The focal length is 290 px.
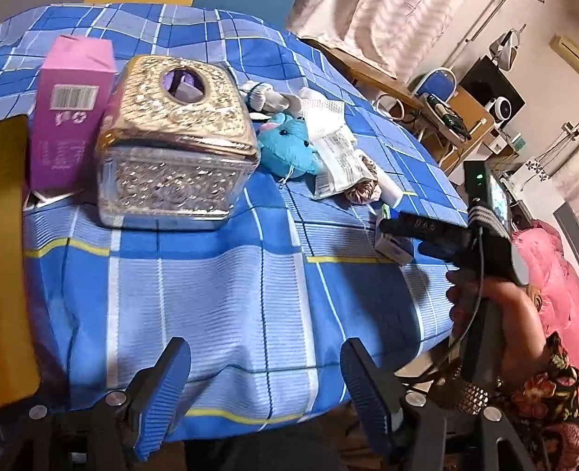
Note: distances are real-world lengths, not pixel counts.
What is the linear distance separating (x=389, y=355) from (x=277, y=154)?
25.6cm

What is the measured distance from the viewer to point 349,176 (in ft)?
1.164

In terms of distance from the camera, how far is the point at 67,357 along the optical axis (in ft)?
0.426

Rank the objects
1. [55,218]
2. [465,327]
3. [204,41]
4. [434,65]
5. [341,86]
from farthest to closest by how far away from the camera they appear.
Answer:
[434,65]
[341,86]
[204,41]
[465,327]
[55,218]

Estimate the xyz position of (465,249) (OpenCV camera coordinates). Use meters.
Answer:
(0.161, 0.009, 0.224)

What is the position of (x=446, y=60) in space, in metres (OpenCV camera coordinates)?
(1.175, -1.313, 1.584)

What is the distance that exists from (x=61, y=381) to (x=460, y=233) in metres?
0.331

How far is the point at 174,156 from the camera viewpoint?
17.7cm

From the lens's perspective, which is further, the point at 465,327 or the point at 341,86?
the point at 341,86

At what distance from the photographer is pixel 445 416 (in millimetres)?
65

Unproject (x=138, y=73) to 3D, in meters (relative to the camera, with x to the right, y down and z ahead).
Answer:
(-0.126, -0.146, 0.194)

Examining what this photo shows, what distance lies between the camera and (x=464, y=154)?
6.011 ft

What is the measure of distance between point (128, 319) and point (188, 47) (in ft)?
2.187

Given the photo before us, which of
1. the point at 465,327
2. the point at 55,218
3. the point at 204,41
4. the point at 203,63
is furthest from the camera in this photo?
the point at 204,41

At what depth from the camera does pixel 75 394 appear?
12.0cm

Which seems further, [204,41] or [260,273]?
[204,41]

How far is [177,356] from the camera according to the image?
0.308ft

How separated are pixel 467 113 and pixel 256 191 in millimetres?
2202

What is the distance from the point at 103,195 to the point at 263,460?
0.269 metres

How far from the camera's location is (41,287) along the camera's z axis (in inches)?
5.79

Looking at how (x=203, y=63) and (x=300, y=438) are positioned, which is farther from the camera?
(x=203, y=63)

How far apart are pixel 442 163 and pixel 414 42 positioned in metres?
1.019

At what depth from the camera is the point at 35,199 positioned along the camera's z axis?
187mm
